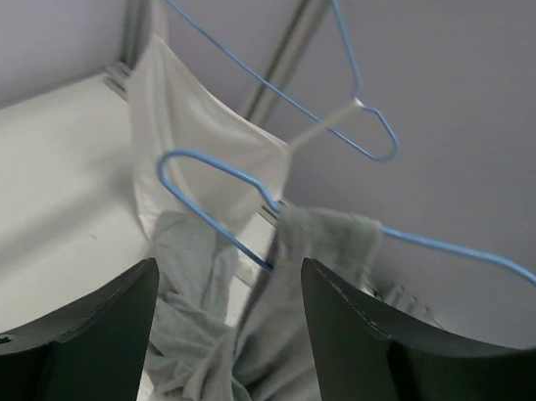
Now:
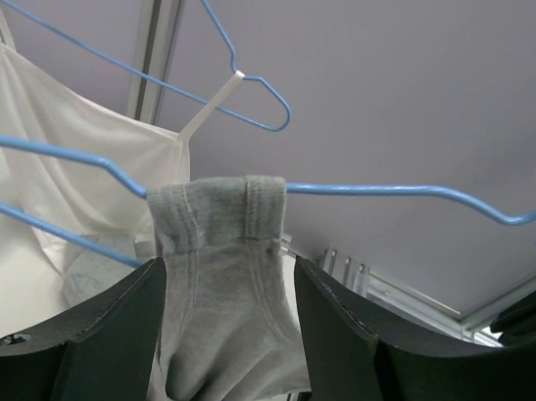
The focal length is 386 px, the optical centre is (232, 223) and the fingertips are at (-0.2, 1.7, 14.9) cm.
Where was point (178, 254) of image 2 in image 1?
[288, 259]
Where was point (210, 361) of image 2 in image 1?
[278, 349]
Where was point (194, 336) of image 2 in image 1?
[275, 322]
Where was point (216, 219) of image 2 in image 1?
[323, 242]
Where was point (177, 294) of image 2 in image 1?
[276, 287]
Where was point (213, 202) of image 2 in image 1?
[324, 230]
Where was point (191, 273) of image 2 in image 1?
[292, 275]
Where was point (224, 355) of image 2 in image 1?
[290, 349]
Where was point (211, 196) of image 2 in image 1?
[324, 225]
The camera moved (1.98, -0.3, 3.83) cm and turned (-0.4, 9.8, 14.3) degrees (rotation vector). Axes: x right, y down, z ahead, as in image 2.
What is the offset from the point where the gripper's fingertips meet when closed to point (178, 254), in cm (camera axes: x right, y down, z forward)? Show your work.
Match in image 1: (288, 259)
Lens distortion: small
Corrected for the turn = (288, 259) rotated by (0.4, -9.8, -14.3) degrees = (229, 249)
Shift in x = 229 - 178 = 51 px
Pixels from centre = 229 - 232 = -3 px
Depth = (focal length * move right - pixels from centre * move ahead) / shift = (386 * 1.98 - (-3) * 3.83) / 51 = (764.28 - (-11.49)) / 51 = 775.77 / 51 = 15.2 cm
Right of the camera = (x - centre x) * depth / focal length = (178 - 232) * 15.2 / 386 = -2.1 cm
Down from the camera = (y - centre y) * depth / focal length = (254 - 223) * 15.2 / 386 = 1.2 cm
Offset = (right, down, depth) - fingertips = (-2.1, 1.2, 15.2) - (-0.2, 1.7, 14.9) = (-1.9, -0.5, 0.3) cm
If I closed now, would that point be between the fingertips? maybe
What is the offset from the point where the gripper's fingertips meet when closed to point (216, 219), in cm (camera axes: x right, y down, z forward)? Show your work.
Match in image 1: (323, 242)
Lens distortion: small
Corrected for the turn = (323, 242) rotated by (0.4, -9.8, -14.3) degrees = (258, 224)
Shift in x = 258 - 216 = 42 px
Pixels from centre = 258 - 232 = 26 px
Depth = (focal length * move right - pixels from centre * move ahead) / shift = (386 * 1.98 - 26 * 3.83) / 42 = (764.28 - 99.58) / 42 = 664.7 / 42 = 15.8 cm
Right of the camera = (x - centre x) * depth / focal length = (216 - 232) * 15.8 / 386 = -0.7 cm
Down from the camera = (y - centre y) * depth / focal length = (219 - 223) * 15.8 / 386 = -0.2 cm
Offset = (right, down, depth) - fingertips = (-0.7, -0.2, 15.8) - (-0.2, 1.7, 14.9) = (-0.5, -1.9, 0.9) cm
If I closed now, would that point be between the fingertips? no
